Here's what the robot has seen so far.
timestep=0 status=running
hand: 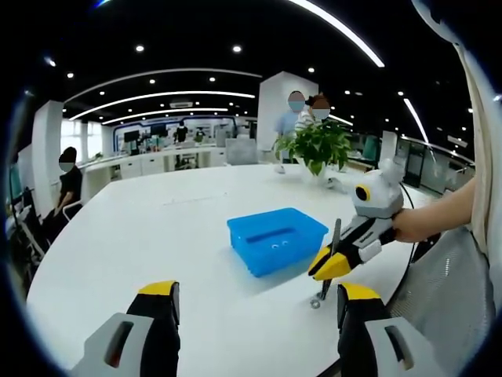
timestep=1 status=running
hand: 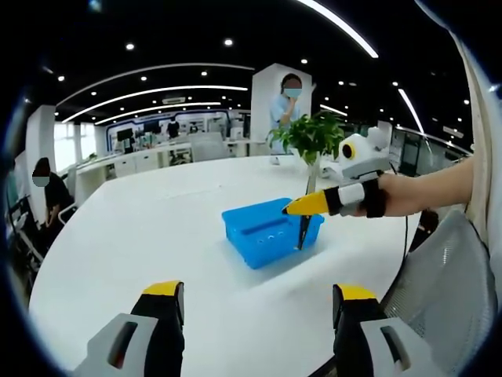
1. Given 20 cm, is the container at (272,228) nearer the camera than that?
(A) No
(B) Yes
(A) No
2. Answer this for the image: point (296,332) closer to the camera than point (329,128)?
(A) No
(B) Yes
(B) Yes
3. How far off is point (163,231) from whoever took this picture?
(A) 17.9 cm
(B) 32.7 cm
(B) 32.7 cm
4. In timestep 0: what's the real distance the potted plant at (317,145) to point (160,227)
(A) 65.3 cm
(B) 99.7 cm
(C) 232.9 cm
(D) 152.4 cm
(A) 65.3 cm
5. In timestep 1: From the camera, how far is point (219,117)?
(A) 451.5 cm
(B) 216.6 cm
(A) 451.5 cm
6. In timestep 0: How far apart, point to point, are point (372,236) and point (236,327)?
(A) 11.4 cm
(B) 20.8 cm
(B) 20.8 cm
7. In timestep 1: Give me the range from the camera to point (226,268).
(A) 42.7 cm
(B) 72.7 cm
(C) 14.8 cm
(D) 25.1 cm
(D) 25.1 cm
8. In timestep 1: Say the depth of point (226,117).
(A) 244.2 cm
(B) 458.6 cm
(B) 458.6 cm
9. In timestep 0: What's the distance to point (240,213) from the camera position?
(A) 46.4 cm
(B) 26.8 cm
(A) 46.4 cm
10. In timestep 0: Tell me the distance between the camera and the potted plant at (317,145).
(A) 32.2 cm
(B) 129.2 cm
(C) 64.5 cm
(C) 64.5 cm
